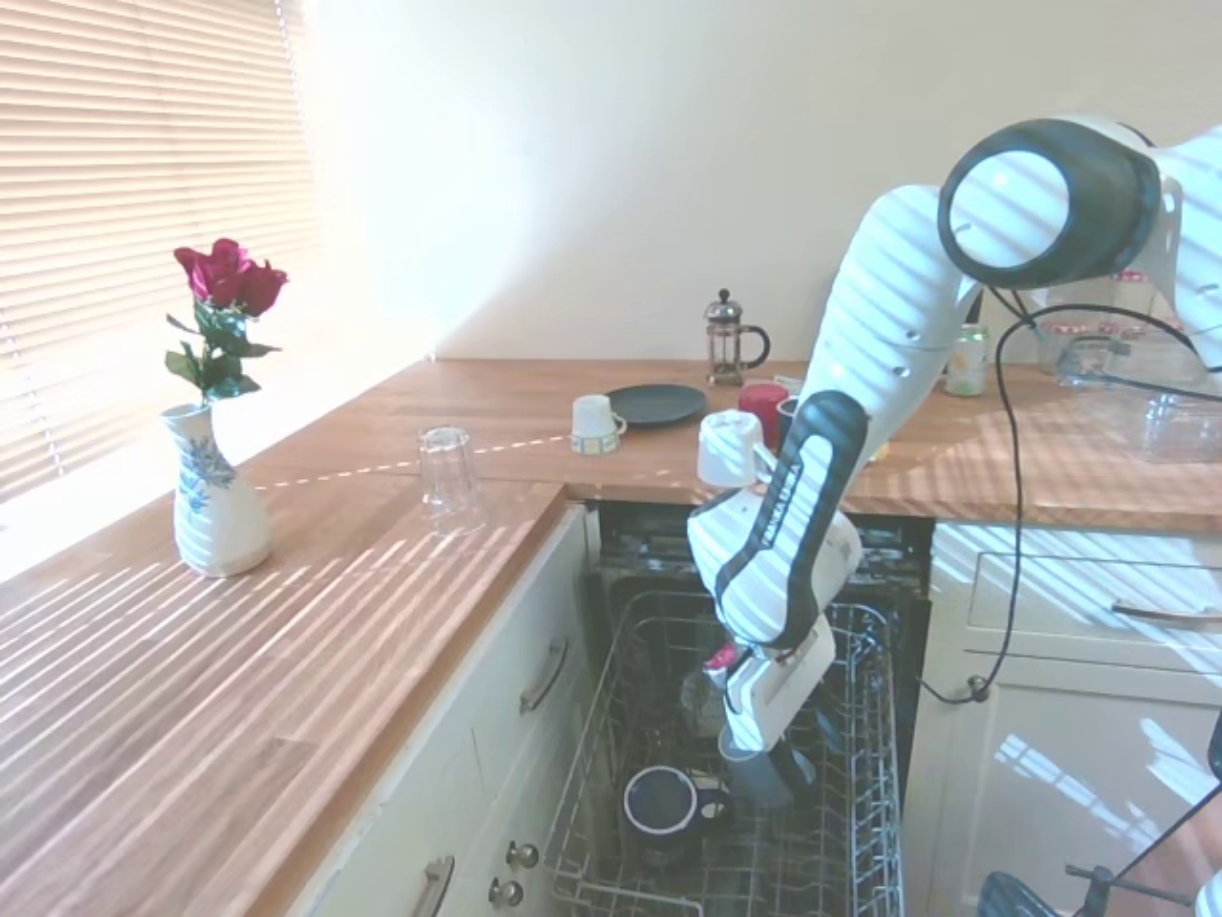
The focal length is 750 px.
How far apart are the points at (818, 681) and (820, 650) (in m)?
0.036
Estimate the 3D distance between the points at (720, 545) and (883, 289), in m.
0.320
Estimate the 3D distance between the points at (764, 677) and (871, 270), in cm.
43.6
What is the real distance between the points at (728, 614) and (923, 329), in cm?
30.4
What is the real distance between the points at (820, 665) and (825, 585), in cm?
22.4
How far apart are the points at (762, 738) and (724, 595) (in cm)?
18.3
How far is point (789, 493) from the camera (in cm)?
64.6
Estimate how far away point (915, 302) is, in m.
0.582
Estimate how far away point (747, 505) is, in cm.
79.4
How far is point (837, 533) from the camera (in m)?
0.745
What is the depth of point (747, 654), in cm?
81.2
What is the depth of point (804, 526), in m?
0.647
